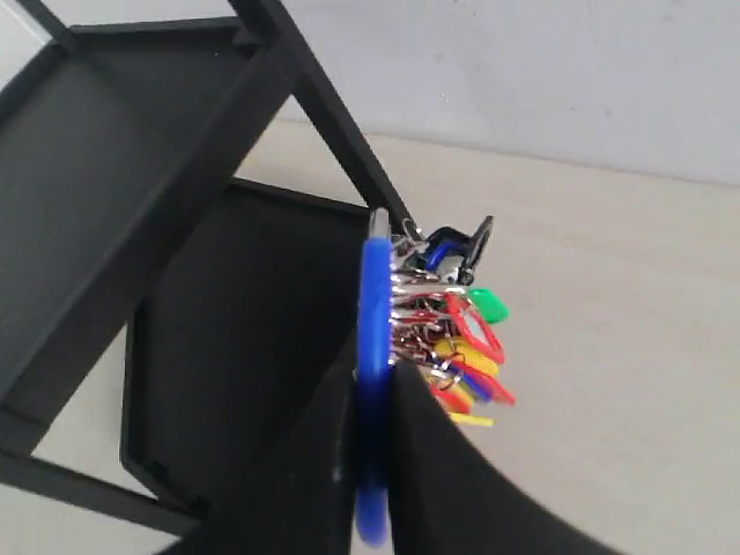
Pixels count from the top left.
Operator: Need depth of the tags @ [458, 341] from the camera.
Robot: Approx. 327 mm.
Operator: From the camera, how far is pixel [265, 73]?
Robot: Approx. 250 mm.
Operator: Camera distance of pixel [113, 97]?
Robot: Approx. 307 mm.
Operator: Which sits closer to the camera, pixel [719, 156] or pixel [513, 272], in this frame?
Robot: Pixel [719, 156].
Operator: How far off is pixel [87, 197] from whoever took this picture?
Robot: Approx. 255 mm.
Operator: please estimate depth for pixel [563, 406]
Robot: Approx. 289 mm.
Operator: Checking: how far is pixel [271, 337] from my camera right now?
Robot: Approx. 384 mm.
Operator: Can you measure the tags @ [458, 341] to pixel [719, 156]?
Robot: Approx. 165 mm.
